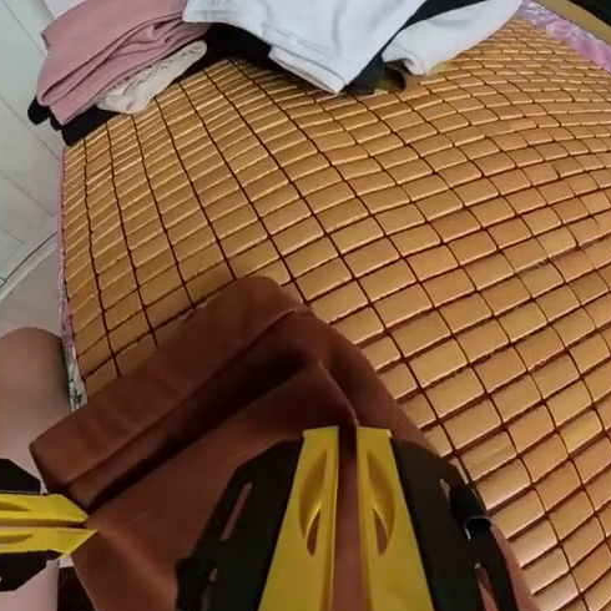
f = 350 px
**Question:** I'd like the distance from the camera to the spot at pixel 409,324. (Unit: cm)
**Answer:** Approximately 25.8 cm

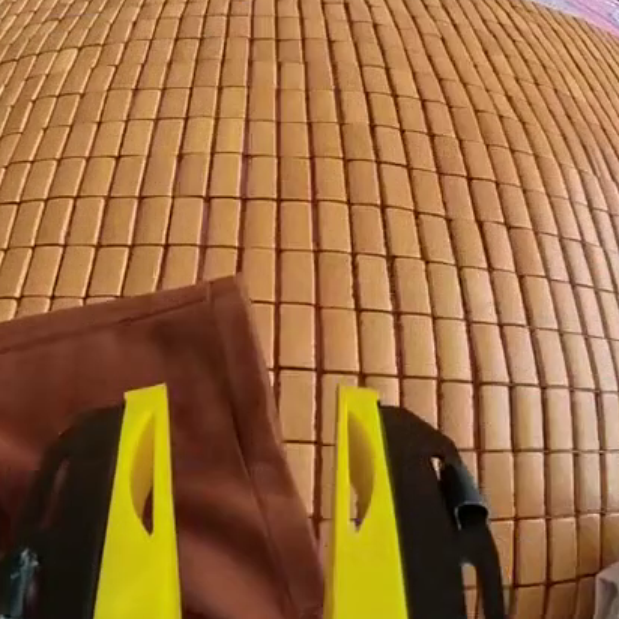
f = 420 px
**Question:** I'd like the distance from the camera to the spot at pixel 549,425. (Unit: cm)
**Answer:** Approximately 24.3 cm

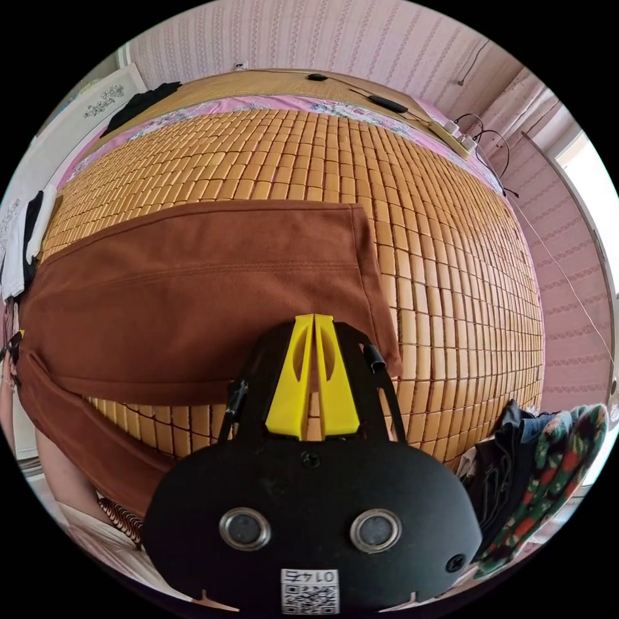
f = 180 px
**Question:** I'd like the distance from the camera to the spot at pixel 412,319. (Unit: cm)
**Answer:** Approximately 19.7 cm

